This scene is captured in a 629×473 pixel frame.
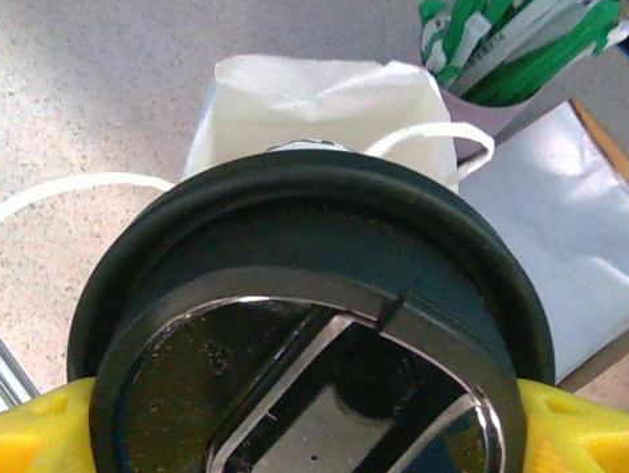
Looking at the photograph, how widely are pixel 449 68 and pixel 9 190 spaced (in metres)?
0.404

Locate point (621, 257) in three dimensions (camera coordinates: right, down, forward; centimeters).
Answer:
(28.8, 2.0, 49.0)

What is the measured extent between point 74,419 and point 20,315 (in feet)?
1.437

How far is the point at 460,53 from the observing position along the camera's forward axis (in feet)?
1.155

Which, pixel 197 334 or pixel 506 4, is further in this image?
pixel 506 4

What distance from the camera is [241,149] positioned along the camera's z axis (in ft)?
0.832

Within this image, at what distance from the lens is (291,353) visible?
75mm

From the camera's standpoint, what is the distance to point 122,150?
498 mm

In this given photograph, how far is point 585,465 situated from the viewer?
0.218ft

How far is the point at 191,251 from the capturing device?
7.8cm

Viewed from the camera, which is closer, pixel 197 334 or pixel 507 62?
pixel 197 334

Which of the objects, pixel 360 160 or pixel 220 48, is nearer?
pixel 360 160

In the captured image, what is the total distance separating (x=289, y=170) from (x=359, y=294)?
2.3 cm

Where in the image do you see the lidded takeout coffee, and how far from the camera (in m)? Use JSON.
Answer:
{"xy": [307, 334], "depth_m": 0.074}

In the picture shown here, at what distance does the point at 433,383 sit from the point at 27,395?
0.461m

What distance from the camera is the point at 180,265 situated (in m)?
0.077

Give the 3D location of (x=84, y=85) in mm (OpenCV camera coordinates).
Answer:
(-232, -152, 509)

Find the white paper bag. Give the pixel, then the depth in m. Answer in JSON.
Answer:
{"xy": [314, 96], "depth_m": 0.269}

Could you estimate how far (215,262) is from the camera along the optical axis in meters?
0.073
